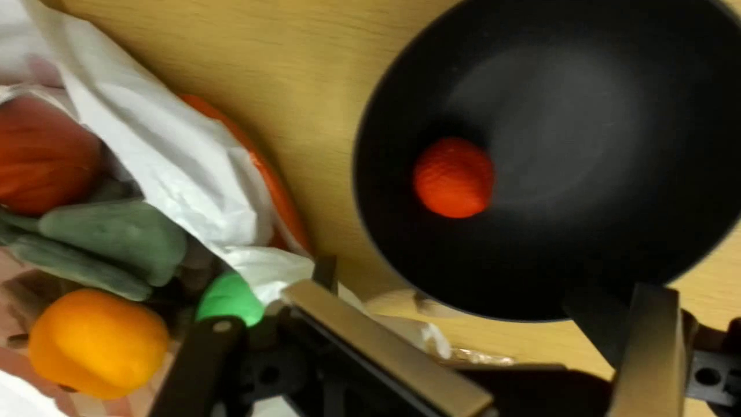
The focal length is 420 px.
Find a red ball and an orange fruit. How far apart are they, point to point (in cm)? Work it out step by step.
Red ball: pixel (454, 178), depth ≈ 21.8 cm
Orange fruit: pixel (98, 344), depth ≈ 23.7 cm
Difference in the image plane ≈ 21.5 cm
Depth difference = 23.7 - 21.8 = 1.9 cm
Distance = √(difference in the image plane² + depth difference²) = √(21.5² + 1.9²) = 21.6 cm
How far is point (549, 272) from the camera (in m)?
0.240
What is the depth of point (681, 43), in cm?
18.0
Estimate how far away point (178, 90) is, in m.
0.264
